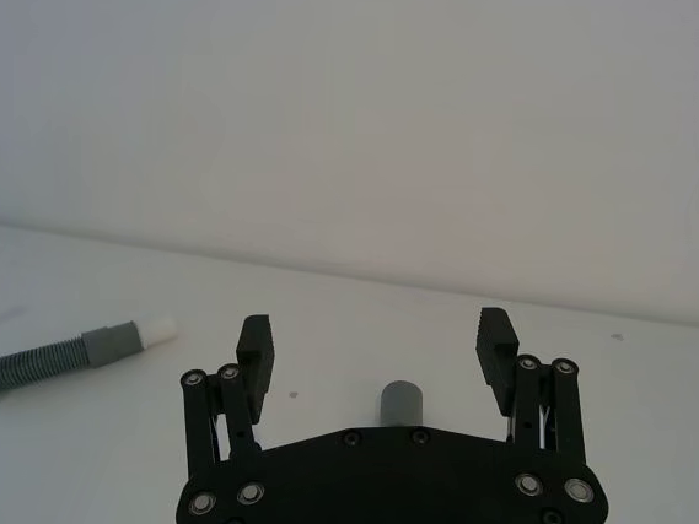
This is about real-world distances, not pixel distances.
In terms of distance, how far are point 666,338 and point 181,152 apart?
1.476 feet

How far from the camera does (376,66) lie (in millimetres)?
365

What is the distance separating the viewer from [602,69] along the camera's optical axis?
1.063ft

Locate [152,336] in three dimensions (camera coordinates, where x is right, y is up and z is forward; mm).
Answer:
(-151, -58, 370)

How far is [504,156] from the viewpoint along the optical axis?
0.371 m

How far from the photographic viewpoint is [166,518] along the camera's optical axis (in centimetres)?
25.6

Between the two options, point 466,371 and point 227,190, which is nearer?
point 466,371

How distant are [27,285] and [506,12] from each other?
0.457m

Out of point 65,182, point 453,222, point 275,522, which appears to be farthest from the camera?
point 65,182

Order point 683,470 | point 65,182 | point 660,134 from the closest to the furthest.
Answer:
point 683,470, point 660,134, point 65,182

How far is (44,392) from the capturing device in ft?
1.077

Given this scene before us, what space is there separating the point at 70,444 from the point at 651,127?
1.432ft

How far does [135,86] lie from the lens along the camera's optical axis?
0.435 meters

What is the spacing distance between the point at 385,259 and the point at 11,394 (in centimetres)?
30.5

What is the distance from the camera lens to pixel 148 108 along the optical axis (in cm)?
44.3

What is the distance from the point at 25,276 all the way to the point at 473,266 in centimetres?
41.5

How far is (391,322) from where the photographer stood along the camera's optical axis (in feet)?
1.341

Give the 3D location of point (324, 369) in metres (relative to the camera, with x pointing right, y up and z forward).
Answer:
(-0.018, -0.081, 0.360)

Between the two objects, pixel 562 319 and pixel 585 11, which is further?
pixel 562 319

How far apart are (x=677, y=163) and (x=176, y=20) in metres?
0.399

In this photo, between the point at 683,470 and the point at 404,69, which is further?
the point at 404,69

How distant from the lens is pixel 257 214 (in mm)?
468

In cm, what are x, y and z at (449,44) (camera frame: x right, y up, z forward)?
(7.1, 15.4, 34.3)
